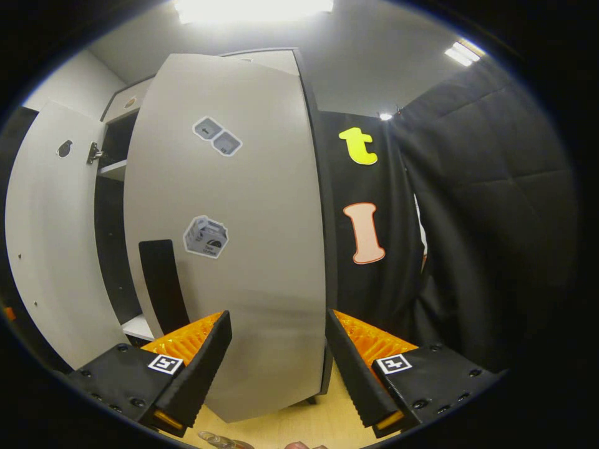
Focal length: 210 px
distance from camera to the spot at column 234, row 264 ... 9.3 inches
the spot at column 345, row 85 depth (from camera) ... 43.8 inches
measured depth of the spot at column 345, row 110 ... 42.5 inches
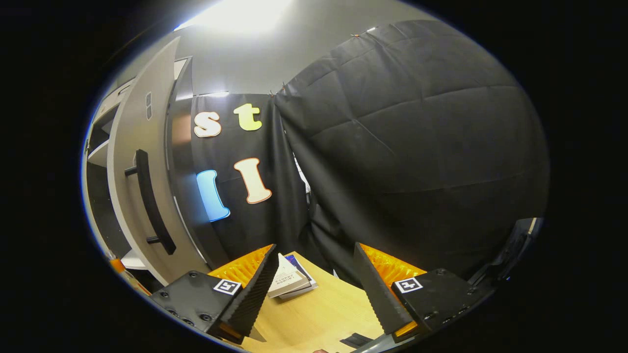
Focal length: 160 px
distance from camera to the spot at column 286, row 209 ... 38.7 inches
the spot at column 370, row 120 depth (from camera) ... 21.1 inches
measured depth of the spot at column 379, row 122 ... 19.9 inches
